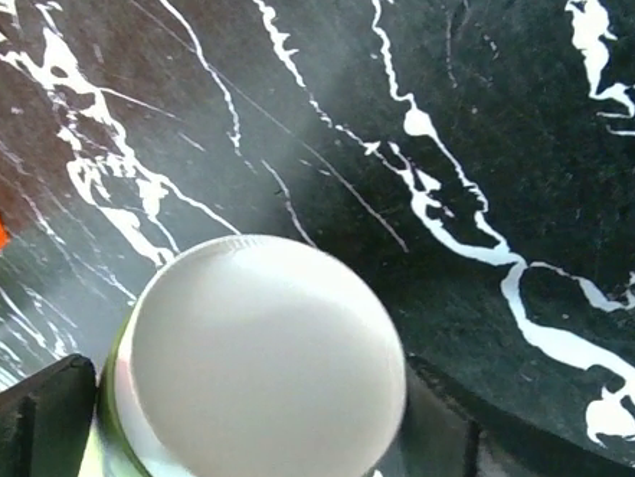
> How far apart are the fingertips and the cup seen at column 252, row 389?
2.9 centimeters.
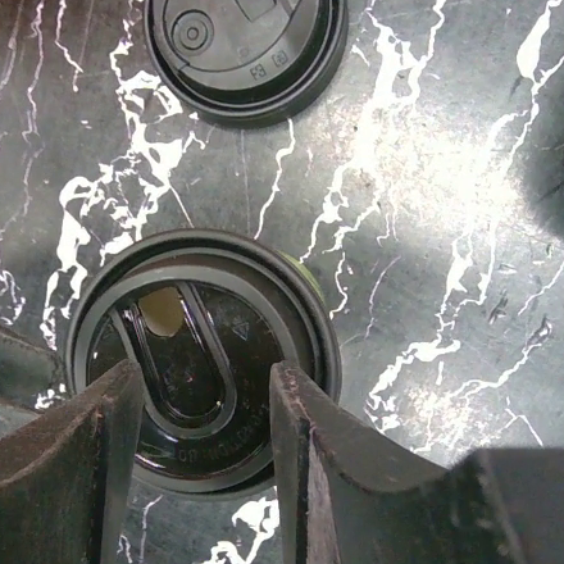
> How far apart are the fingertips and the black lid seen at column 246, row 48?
14.7 centimeters.
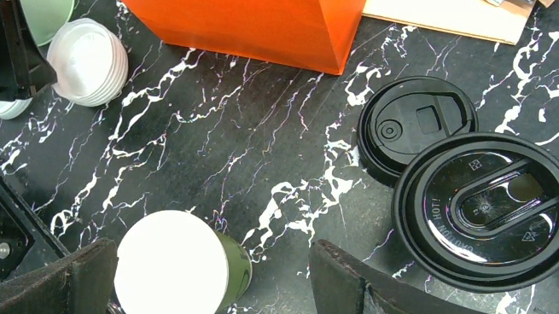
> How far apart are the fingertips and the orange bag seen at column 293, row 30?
21.6 centimeters.
